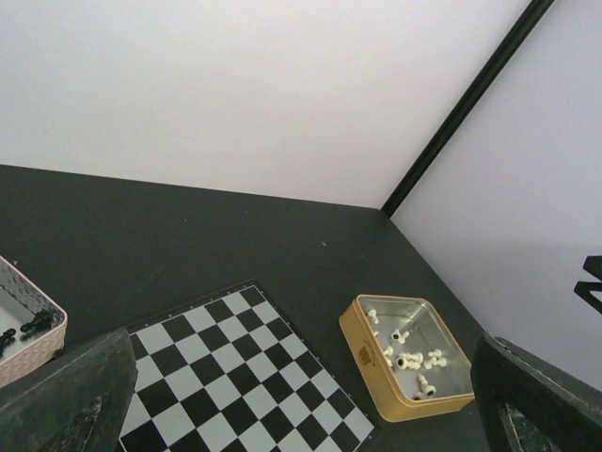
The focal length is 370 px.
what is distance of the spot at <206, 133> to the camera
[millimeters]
The spot at <206, 133> sits about 681 millimeters away.
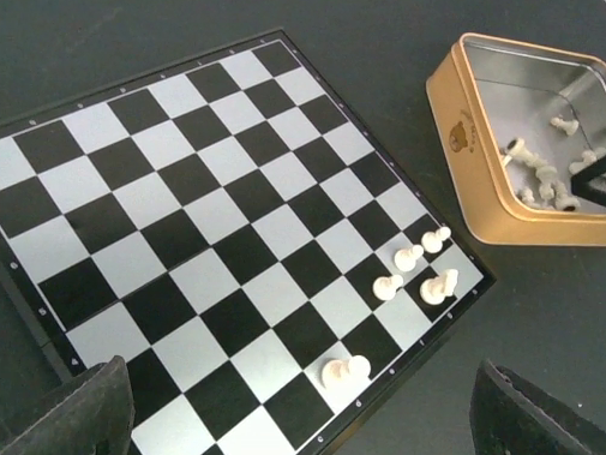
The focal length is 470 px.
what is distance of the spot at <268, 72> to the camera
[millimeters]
The spot at <268, 72> sits about 379 millimeters away.
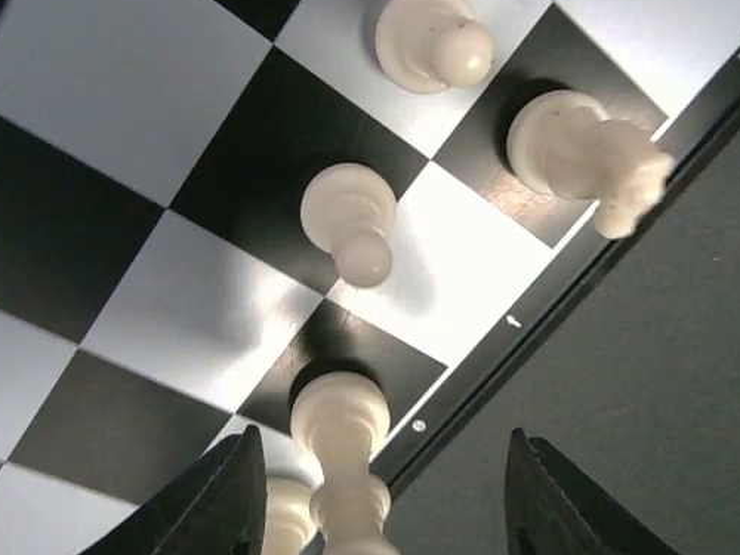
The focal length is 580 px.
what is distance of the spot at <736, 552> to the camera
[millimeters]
The spot at <736, 552> sits about 200 millimeters away.
